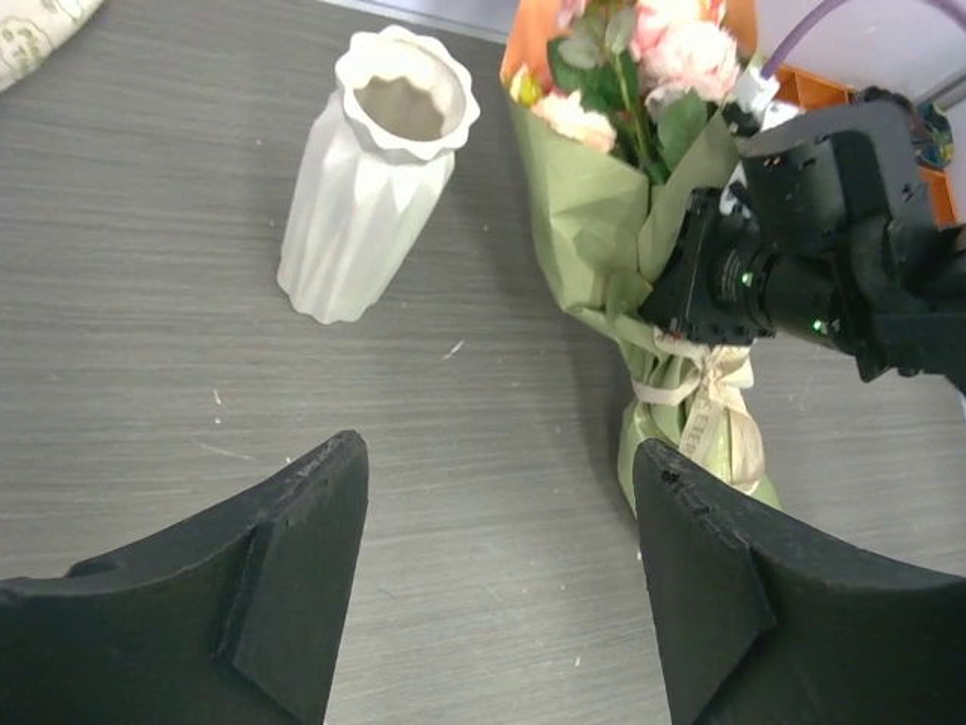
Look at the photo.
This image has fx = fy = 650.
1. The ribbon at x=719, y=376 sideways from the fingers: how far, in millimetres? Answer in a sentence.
The arm's lateral step to align the jaws with the ribbon at x=719, y=376 is 168 mm to the right.
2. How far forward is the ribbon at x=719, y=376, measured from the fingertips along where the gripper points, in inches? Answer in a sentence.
Projected onto the approach axis, the distance from the fingertips to the ribbon at x=719, y=376 comes to 9.5 in.
